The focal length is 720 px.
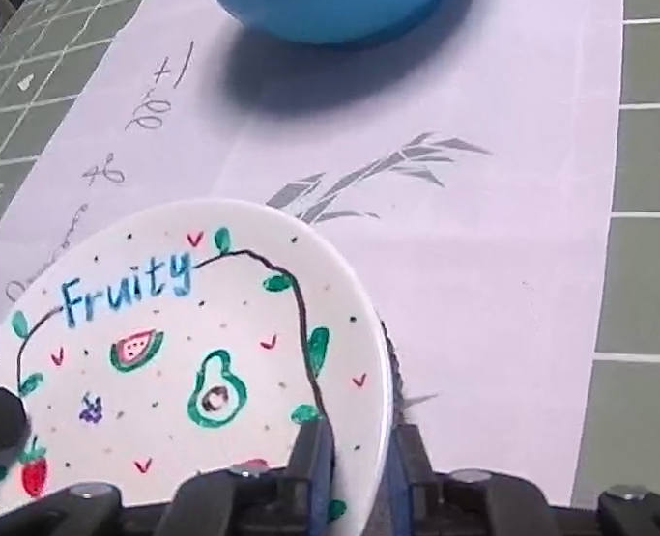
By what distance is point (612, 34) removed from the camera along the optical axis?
24.7 centimetres

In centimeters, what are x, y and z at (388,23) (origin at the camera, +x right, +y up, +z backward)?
(2.3, 9.8, -27.9)

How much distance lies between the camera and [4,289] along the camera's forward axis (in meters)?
0.314

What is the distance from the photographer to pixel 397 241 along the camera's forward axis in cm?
23.2

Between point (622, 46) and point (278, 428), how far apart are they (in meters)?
0.182

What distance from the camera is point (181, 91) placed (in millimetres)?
345

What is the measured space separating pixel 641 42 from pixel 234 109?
174 millimetres

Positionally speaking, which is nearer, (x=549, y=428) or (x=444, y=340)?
(x=549, y=428)

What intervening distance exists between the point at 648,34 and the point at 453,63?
0.252 feet

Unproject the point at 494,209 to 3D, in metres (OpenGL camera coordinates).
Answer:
(0.052, 0.019, -0.224)

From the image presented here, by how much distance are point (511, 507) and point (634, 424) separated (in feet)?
0.317

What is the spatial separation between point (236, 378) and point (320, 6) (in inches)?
5.73

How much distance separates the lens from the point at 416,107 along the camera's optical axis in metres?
0.266

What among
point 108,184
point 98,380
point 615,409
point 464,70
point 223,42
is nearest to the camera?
point 615,409

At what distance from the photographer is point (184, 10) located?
399 millimetres

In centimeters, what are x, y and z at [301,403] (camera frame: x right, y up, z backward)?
(-0.7, -3.3, -17.5)

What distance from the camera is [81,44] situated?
17.20 inches

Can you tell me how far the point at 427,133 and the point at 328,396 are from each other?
0.122 m

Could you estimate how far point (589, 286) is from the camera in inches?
7.66

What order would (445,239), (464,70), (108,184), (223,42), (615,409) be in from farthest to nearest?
(223,42)
(108,184)
(464,70)
(445,239)
(615,409)

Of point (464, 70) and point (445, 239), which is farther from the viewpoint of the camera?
point (464, 70)

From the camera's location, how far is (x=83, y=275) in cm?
21.9
